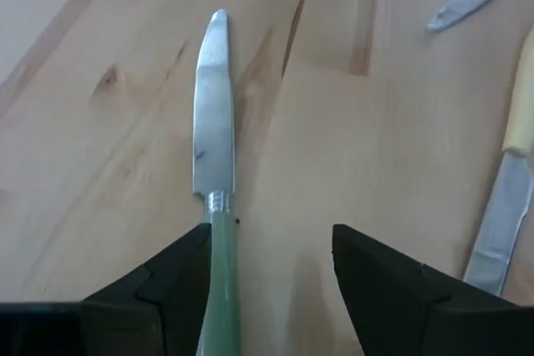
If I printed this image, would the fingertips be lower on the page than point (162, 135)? yes
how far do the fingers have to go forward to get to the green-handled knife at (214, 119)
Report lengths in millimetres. 54
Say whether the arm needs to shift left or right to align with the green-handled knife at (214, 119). left
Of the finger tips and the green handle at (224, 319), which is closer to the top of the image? the finger tips
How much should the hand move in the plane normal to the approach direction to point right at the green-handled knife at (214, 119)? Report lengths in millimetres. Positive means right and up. [-24, 31]
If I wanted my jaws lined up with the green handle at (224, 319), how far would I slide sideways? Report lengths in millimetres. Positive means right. -17
